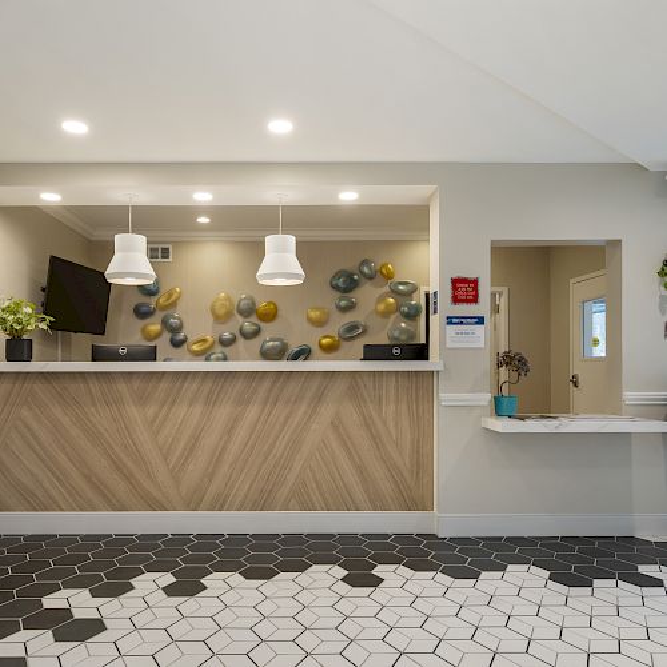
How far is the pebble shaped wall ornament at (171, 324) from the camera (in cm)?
691.8
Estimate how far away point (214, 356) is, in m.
6.410
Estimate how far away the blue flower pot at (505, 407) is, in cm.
401.2
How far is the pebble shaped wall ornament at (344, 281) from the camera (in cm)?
693.0
